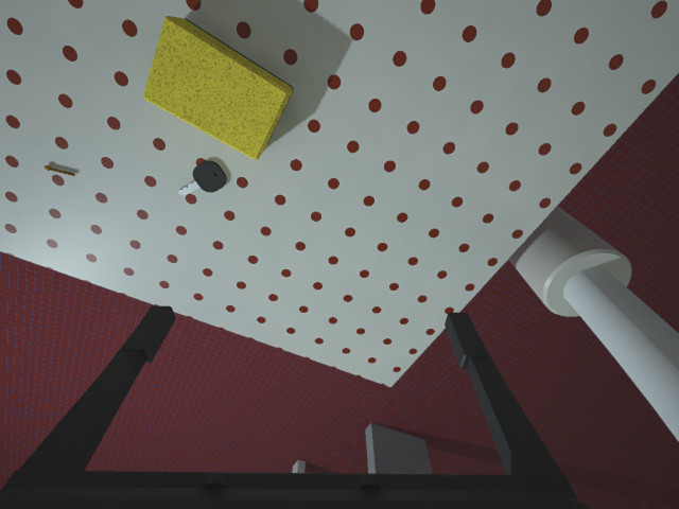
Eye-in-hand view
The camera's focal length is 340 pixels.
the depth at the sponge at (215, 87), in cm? about 25.3cm
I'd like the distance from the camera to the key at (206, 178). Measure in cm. about 32.0cm
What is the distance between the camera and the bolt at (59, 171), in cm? about 31.6cm
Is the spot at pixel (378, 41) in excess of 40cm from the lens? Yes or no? no
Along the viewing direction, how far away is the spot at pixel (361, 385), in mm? about 1497mm
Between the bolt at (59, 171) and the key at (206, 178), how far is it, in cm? about 13.3cm
